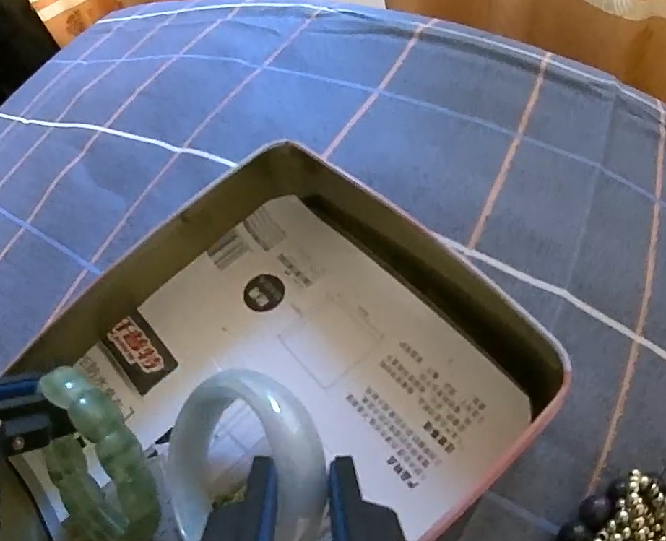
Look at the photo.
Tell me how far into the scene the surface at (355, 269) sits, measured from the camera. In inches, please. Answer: 7.7 inches
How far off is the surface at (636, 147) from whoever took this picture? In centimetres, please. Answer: 21.7 centimetres
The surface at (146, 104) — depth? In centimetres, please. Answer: 29.9 centimetres
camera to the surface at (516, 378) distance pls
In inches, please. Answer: 6.0 inches
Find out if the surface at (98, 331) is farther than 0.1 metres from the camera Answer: yes
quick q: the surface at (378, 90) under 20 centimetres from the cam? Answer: no
